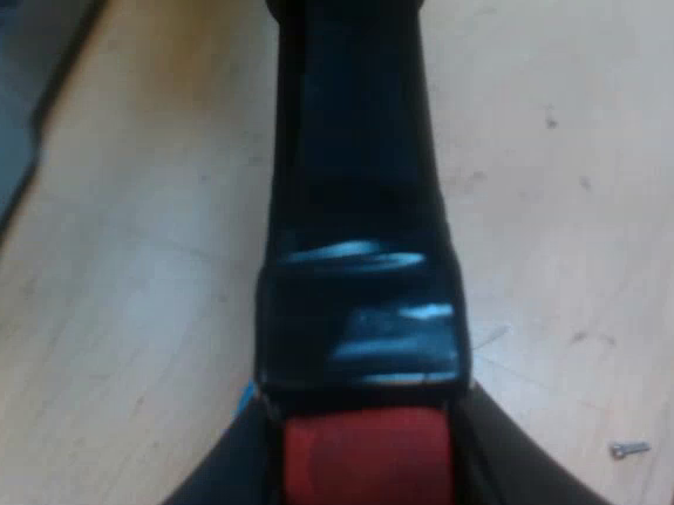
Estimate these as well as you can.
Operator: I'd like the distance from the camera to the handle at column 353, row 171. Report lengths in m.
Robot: 0.099 metres
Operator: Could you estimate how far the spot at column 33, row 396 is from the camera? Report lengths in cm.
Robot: 23.7 centimetres
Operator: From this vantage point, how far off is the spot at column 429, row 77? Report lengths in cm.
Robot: 27.3 centimetres
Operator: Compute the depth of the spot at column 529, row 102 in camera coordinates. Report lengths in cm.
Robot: 27.2 centimetres
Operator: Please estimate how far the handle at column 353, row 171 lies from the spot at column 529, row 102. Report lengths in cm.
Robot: 19.3 centimetres
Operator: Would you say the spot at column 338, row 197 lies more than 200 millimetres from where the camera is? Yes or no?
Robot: no
